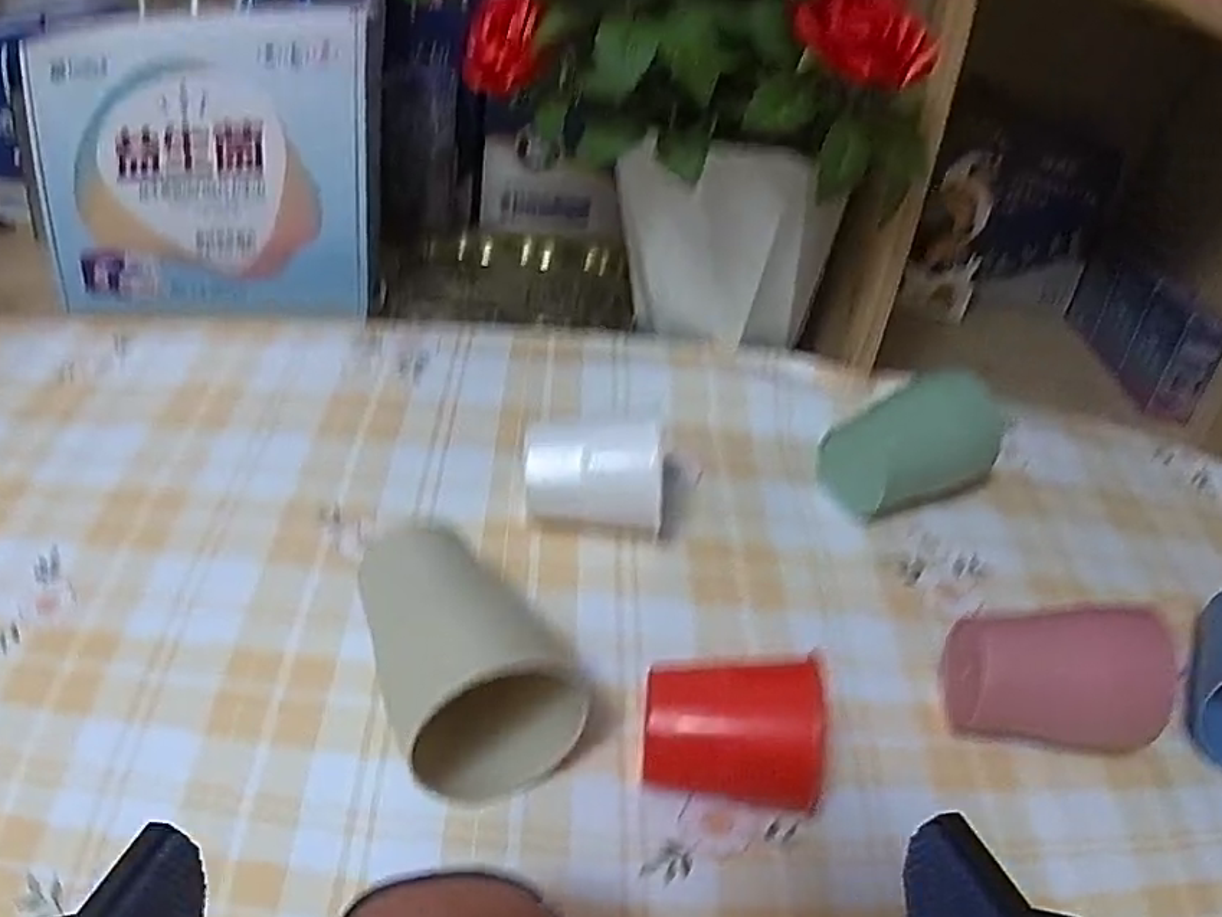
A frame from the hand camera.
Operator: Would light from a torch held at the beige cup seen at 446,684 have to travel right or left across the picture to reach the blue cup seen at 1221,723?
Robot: Right.
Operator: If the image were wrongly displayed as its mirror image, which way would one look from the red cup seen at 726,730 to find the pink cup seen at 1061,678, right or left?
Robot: Left.
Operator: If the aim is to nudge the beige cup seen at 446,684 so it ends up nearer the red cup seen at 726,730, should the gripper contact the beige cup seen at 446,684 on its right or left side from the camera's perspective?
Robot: Left.
